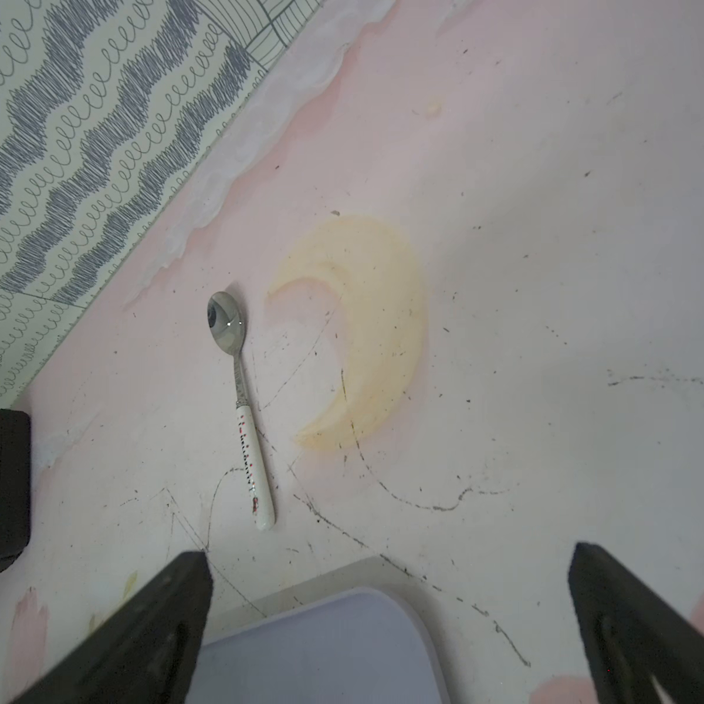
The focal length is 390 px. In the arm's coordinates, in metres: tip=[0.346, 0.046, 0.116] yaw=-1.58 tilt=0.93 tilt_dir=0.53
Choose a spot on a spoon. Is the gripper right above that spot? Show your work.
Spoon: at (224, 316)
Where the gripper would land: (517, 527)
Gap right in the picture ≈ -0.215 m
Gap up in the picture ≈ 0.132 m
Picture right, in the arm's axes = (cos(yaw), sin(yaw)) = (cos(-1.58), sin(-1.58)) = (-0.009, -1.000)
Picture up, in the arm's axes = (-sin(yaw), cos(yaw)) = (1.000, -0.009)
Move = gap right · picture right + gap up · picture up = -0.215 · (-0.009, -1.000) + 0.132 · (1.000, -0.009) = (0.134, 0.214) m
New position = tip + move = (0.346, 0.046) + (0.134, 0.214) = (0.480, 0.260) m
Distance to move = √(0.134² + 0.214²) = 0.252 m
Lined up (within 0.02 m)? 0.252 ≥ 0.02, so no
